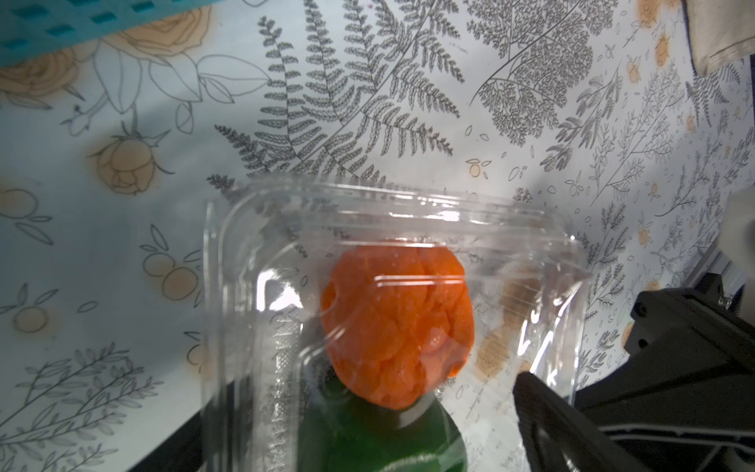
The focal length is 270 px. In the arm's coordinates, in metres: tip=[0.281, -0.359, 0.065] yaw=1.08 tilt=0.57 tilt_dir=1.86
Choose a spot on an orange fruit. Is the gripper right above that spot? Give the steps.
Orange fruit: at (396, 320)
Going straight down, the gripper lands at: (378, 380)
Error right in the image ≈ 0.008 m
Error up in the image ≈ 0.019 m
Image right, in the arm's axes = (cos(yaw), sin(yaw)) = (cos(1.08), sin(1.08)) = (0.471, 0.882)
Image up, in the arm's axes = (-sin(yaw), cos(yaw)) = (-0.882, 0.471)
Move = error right · image right + error up · image up = 0.008 · (0.471, 0.882) + 0.019 · (-0.882, 0.471) = (-0.013, 0.016) m
Goal = tip + move = (0.281, -0.359) + (-0.013, 0.016) = (0.268, -0.343) m
Distance to move = √((-0.013)² + 0.016²) = 0.021 m
Lined up (within 0.02 m)? 0.021 ≥ 0.02, so no
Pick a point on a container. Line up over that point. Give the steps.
Container: at (284, 418)
Going straight down, the gripper lands at: (378, 380)
Error right in the image ≈ -0.031 m
Error up in the image ≈ -0.031 m
Image right, in the arm's axes = (cos(yaw), sin(yaw)) = (cos(1.08), sin(1.08)) = (0.471, 0.882)
Image up, in the arm's axes = (-sin(yaw), cos(yaw)) = (-0.882, 0.471)
Move = error right · image right + error up · image up = -0.031 · (0.471, 0.882) + (-0.031) · (-0.882, 0.471) = (0.013, -0.042) m
Goal = tip + move = (0.281, -0.359) + (0.013, -0.042) = (0.294, -0.401) m
Distance to move = √(0.013² + (-0.042)²) = 0.044 m
Already lined up (within 0.02 m)? 0.044 ≥ 0.02, so no
